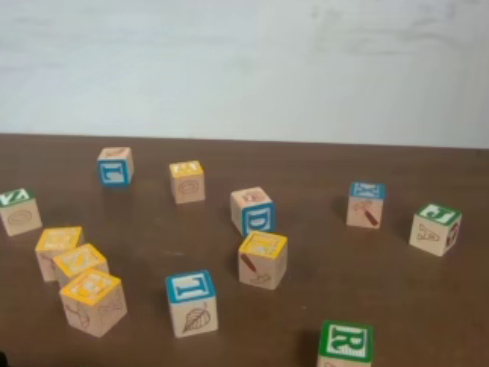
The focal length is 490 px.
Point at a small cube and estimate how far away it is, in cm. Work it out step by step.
Pixel: (436, 219)
Edges: (429, 253), (440, 207)
Size in the image = √((440 - 429)² + (253 - 207)²) = 47 px
True size ≈ 4.0 cm
Depth = focal length · true size / size in the image = 490 · 4.0 / 47 = 41.7 cm
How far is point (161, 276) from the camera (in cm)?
39.3
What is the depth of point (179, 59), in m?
0.589
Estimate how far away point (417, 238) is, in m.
0.423
